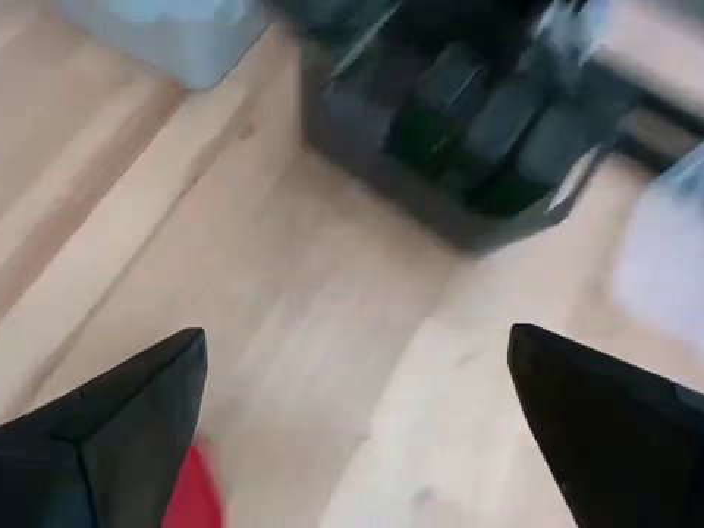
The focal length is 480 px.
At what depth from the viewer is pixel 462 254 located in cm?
35.4

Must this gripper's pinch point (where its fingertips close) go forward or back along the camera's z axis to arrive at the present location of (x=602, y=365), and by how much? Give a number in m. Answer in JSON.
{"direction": "back", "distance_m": 0.022}

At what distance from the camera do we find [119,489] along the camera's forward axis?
66 millimetres

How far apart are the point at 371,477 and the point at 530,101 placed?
0.253 metres

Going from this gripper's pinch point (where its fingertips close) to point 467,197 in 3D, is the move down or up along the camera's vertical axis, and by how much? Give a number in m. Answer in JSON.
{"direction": "up", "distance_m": 0.063}

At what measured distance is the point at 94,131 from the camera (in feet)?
1.081

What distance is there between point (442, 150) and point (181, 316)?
197 millimetres

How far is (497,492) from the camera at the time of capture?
0.310 m

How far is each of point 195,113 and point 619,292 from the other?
34.8 centimetres

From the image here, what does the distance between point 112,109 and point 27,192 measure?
0.282 feet

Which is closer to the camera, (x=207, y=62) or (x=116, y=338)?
(x=116, y=338)

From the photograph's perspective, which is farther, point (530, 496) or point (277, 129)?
point (277, 129)

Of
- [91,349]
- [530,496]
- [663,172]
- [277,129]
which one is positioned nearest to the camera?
[91,349]

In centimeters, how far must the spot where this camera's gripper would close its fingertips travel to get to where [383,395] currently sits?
21.6

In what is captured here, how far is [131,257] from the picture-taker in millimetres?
307

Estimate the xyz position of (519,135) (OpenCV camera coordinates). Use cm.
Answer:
(10.0, -7.7, 29.5)

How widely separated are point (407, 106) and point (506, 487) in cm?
24.8

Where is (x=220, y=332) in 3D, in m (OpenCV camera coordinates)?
(-0.086, 0.045, 0.305)

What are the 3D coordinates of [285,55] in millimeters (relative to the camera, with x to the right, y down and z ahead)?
(-55, -170, 384)

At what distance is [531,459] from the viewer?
0.321m

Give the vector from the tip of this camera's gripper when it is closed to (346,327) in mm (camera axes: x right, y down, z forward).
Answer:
(-5, 24, 214)

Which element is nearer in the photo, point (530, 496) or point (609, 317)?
point (530, 496)

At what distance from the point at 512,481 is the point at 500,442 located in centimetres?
2.5

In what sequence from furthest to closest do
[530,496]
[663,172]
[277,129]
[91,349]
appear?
[663,172] > [277,129] > [530,496] > [91,349]

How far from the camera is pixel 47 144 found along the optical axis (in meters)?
0.319

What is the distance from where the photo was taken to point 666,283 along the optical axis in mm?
386

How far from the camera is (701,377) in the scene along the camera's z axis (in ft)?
1.202
